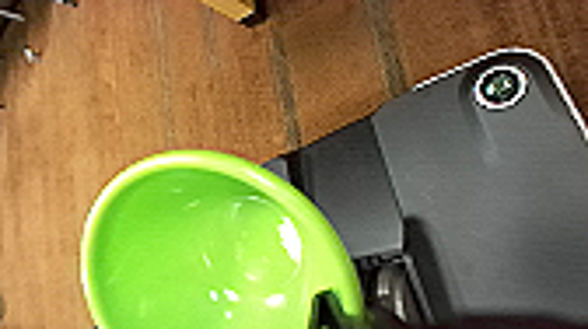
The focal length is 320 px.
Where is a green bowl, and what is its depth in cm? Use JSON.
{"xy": [211, 253], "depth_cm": 16.7}
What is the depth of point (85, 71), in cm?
140.8
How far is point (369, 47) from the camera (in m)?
0.81
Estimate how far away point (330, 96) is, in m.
0.87
